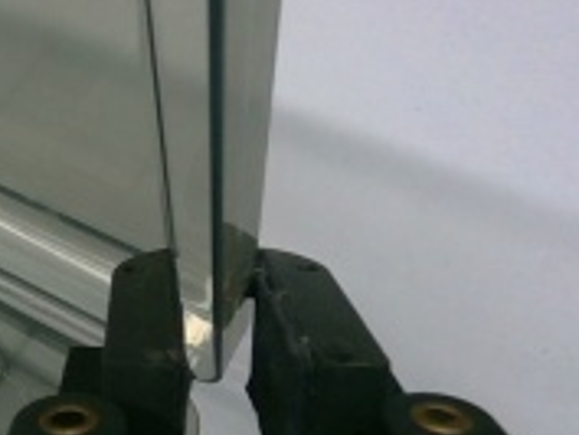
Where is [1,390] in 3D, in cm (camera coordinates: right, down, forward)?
(-6.4, 3.8, 14.7)

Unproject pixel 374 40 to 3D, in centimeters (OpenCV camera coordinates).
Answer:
(2.3, -5.1, 21.7)

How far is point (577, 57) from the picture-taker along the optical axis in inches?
8.56

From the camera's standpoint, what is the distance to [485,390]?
161 mm

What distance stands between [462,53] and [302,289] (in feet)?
0.47

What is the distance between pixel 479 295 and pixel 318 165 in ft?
0.17

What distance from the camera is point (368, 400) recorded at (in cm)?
7.5

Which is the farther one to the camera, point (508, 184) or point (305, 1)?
point (305, 1)

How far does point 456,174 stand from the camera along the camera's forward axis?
193mm

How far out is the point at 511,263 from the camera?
0.18 m

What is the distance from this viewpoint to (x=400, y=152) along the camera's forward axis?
0.20m

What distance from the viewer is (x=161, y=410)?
0.07 m

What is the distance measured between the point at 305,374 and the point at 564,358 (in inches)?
4.36

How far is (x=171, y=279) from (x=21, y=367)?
0.08 m

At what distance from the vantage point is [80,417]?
0.07 meters

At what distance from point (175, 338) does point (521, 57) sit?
169 millimetres

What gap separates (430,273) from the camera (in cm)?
17.7

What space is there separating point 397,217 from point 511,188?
30 millimetres

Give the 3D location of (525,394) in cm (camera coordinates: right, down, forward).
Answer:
(4.9, 3.8, 16.2)
